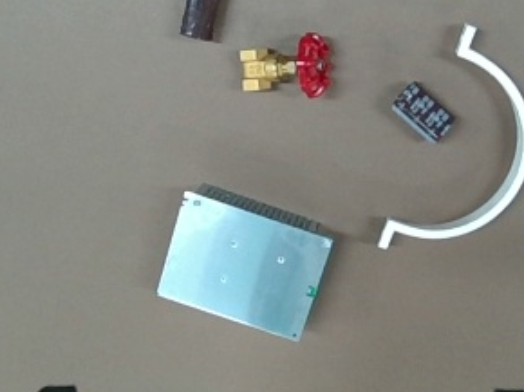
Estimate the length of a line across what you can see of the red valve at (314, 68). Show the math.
Actual size ≈ 5.0 cm
Opposite edges: (314, 33), (314, 96)
Apparent size = 96 − 33 = 63 px
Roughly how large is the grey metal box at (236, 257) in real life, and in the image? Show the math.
Actual size ≈ 12.9 cm
Opposite edges: (172, 236), (318, 284)
Apparent size = √((318 − 172)² + (284 − 236)²) = 154 px
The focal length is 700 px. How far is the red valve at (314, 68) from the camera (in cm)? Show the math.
Depth = focal length × actual size / apparent size = 700 × 5.0 / 63 = 55.6 cm
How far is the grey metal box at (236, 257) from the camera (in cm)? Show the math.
Depth = focal length × actual size / apparent size = 700 × 12.9 / 154 = 58.6 cm
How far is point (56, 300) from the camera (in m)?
0.651
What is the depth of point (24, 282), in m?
0.650
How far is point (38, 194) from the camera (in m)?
0.632
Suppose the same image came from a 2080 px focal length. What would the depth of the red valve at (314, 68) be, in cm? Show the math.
Depth = focal length × actual size / apparent size = 2080 × 5.0 / 63 = 165.1 cm
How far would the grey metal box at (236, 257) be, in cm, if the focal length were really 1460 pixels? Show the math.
Depth = focal length × actual size / apparent size = 1460 × 12.9 / 154 = 122.3 cm
